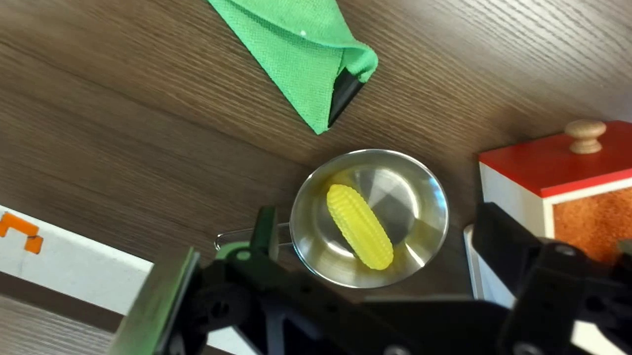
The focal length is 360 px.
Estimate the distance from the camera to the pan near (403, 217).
337 millimetres
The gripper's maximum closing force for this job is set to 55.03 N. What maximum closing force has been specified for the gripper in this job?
The maximum closing force is set to 55.03 N.
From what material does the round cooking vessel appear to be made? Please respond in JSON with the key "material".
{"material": "shiny metal"}
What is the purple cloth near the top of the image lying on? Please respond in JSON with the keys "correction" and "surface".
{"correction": "The cloth is green, not purple.", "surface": "a brown wood-grain surface"}
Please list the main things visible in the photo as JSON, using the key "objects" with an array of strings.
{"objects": ["metal pan", "yellow corn cob", "green cloth", "red and white box-like object with a wooden knob", "white strip with orange markings", "wood-grain surface", "dark gripper parts"]}
